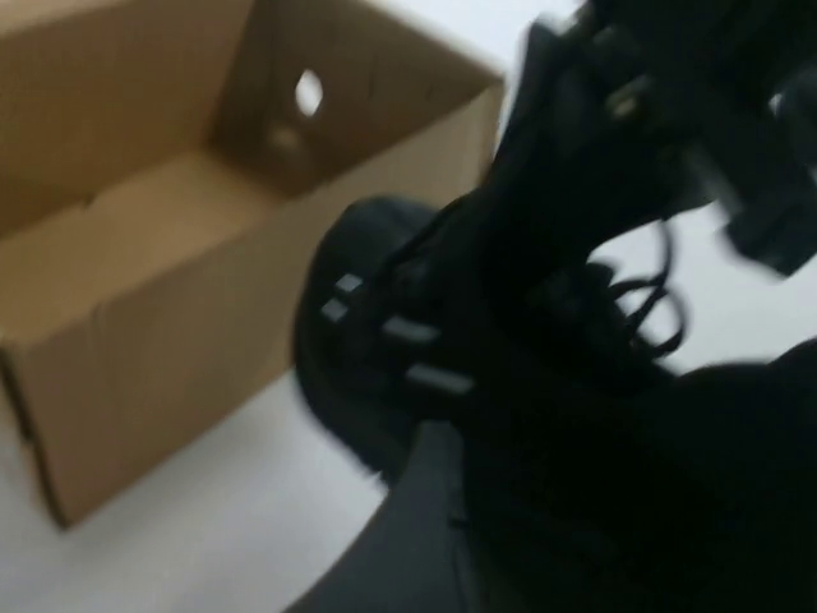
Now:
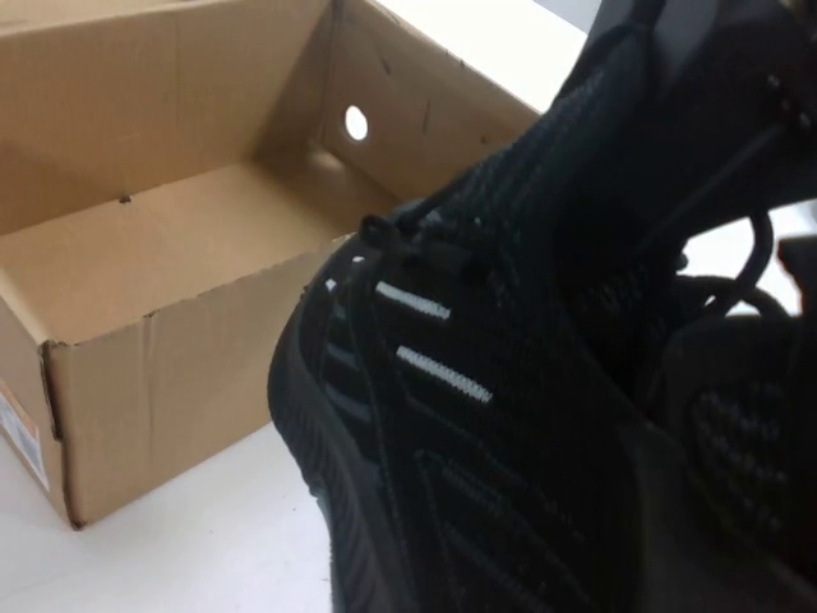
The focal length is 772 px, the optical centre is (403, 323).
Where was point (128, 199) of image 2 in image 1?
[89, 202]
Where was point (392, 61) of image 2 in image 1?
[331, 26]
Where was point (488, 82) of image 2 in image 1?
[426, 34]
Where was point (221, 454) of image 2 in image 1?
[205, 437]
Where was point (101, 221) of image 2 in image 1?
[64, 225]
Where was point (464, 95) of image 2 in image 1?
[405, 50]
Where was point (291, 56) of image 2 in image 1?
[232, 35]
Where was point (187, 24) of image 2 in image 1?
[119, 16]
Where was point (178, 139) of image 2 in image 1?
[129, 134]
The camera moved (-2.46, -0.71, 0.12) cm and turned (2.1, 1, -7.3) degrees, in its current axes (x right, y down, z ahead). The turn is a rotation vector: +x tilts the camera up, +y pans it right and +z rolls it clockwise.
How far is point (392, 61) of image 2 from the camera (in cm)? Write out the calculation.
In image 1: (331, 26)
Lens distortion: small
With the camera's turn undone = (331, 26) rotated by (-2.1, -1, 7.3) degrees = (355, 50)
Disparity in x = 355 - 392 = -37 px
Pixels from centre = 355 - 403 = -48 px
Depth = (focal length * move right - pixels from centre * move ahead) / disparity = (772 * (-2.46) - (-48) * 0.12) / (-37) = (-1899.12 - (-5.76)) / (-37) = -1893.36 / (-37) = 51.2 cm
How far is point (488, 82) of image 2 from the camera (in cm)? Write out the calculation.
In image 1: (426, 34)
Lens distortion: small
With the camera's turn undone = (426, 34) rotated by (-2.1, -1, 7.3) degrees = (447, 70)
Disparity in x = 447 - 488 = -41 px
Pixels from centre = 447 - 403 = 44 px
Depth = (focal length * move right - pixels from centre * move ahead) / disparity = (772 * (-2.46) - 44 * 0.12) / (-41) = (-1899.12 - 5.28) / (-41) = -1904.4 / (-41) = 46.4 cm
